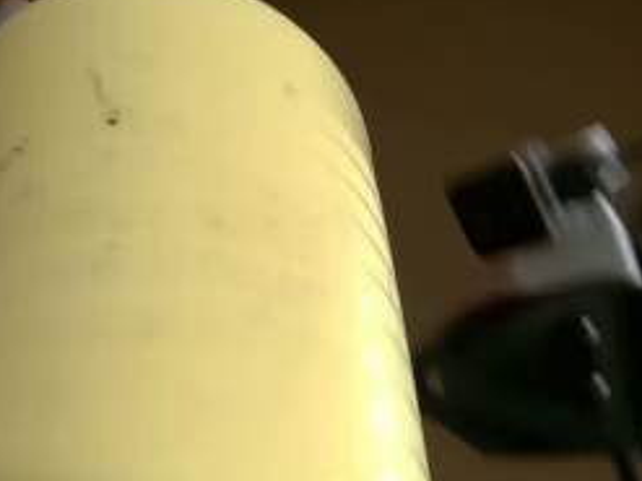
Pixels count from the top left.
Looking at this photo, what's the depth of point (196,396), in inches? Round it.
3in.
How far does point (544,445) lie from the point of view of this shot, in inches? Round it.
13in.
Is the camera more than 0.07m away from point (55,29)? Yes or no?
Yes.
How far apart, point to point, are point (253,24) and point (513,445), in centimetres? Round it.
27cm.
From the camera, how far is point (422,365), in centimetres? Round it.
34cm.
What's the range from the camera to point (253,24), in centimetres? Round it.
11cm.
